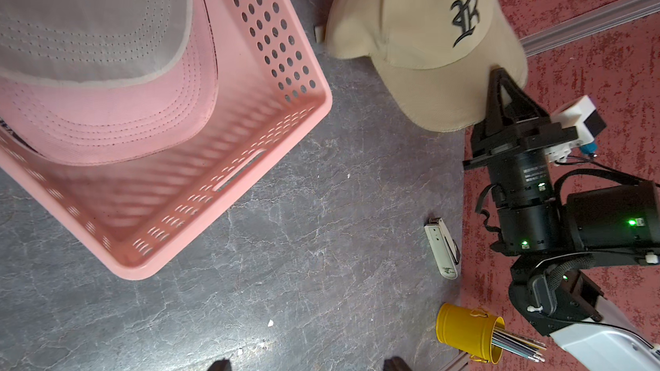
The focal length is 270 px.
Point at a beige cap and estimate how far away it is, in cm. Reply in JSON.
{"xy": [433, 33], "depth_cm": 31.2}
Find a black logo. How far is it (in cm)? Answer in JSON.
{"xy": [468, 8], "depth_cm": 29.5}
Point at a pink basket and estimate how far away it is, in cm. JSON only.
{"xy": [136, 208], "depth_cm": 25.2}
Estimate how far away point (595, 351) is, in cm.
28.1
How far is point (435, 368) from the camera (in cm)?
65.1
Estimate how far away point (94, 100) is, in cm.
21.0
